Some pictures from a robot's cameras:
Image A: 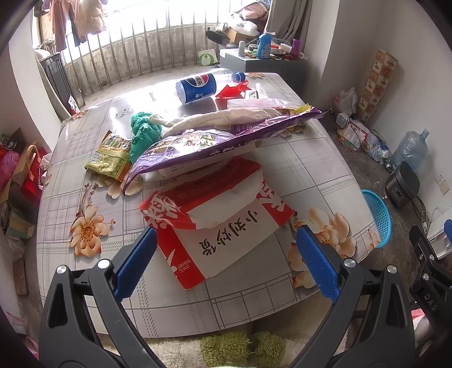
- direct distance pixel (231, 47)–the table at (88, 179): 161.0 cm.
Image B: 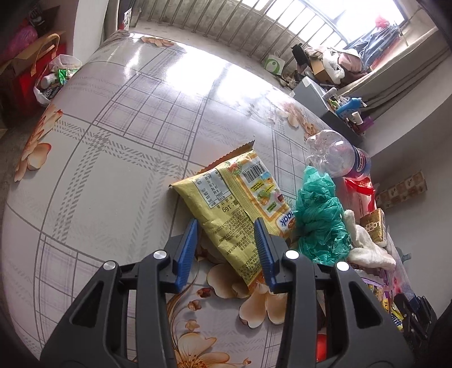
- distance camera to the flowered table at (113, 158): 11.9 cm.
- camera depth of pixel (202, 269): 11.8 cm.
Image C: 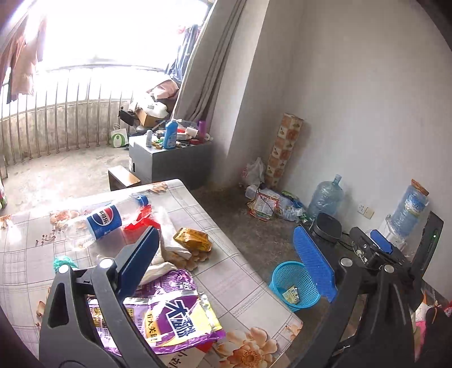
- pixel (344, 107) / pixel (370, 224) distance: 110.9 cm.
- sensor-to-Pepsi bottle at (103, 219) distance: 29.3 cm.
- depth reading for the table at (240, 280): 32.3 cm.
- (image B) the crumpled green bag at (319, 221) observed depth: 15.3 cm.
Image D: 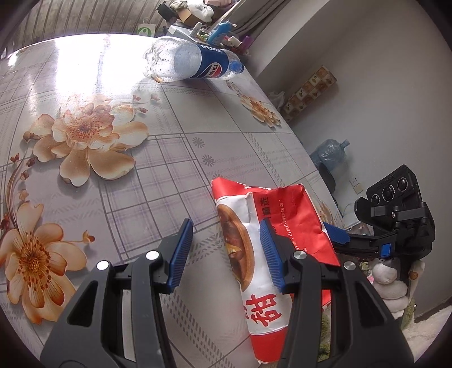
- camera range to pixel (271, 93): 145.1 cm.
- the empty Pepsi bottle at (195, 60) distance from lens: 20.2 cm.
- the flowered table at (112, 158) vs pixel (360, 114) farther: Pixel (360, 114).
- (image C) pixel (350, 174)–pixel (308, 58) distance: 120.2 cm.
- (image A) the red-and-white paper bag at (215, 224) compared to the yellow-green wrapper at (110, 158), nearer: The red-and-white paper bag.
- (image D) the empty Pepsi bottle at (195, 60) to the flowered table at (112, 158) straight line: 17.7 cm.
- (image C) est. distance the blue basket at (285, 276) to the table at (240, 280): 54.8 cm.
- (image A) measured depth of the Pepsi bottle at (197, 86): 33.7 cm.
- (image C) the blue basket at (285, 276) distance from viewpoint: 72.8 cm.
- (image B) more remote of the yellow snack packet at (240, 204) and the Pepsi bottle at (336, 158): The Pepsi bottle.
